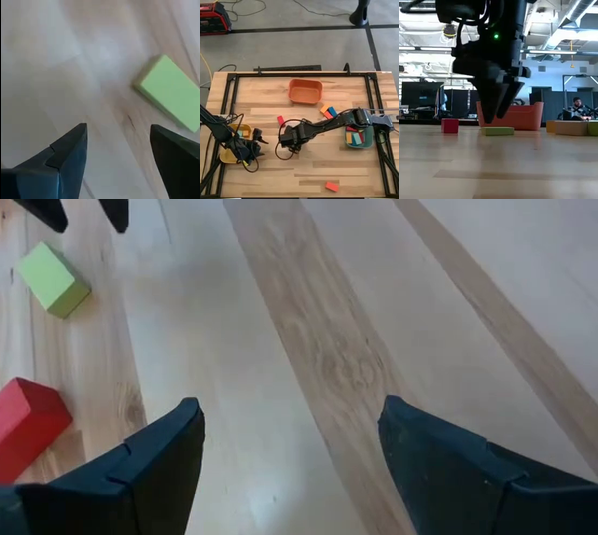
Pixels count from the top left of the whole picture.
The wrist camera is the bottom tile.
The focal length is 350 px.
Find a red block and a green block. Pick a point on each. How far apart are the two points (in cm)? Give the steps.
Red block: at (6, 431), depth ≈ 19.0 cm
Green block: at (52, 280), depth ≈ 24.5 cm
Offset in the image plane ≈ 9.5 cm
Depth offset = 24.5 - 19.0 = 5.5 cm
Total distance = √(offset in the image plane² + depth offset²) = √(9.5² + 5.5²) = 11.0 cm
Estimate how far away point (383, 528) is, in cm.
14.9
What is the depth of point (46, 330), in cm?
24.7
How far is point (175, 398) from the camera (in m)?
0.198
